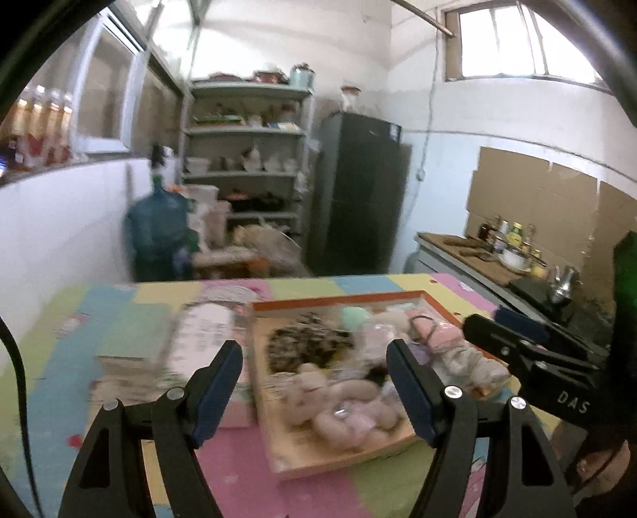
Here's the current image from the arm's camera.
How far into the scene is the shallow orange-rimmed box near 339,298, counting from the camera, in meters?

0.355

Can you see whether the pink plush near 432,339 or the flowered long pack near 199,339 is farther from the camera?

pink plush

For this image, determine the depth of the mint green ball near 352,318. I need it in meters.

0.300

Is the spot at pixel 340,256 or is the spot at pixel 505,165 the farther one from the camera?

spot at pixel 340,256

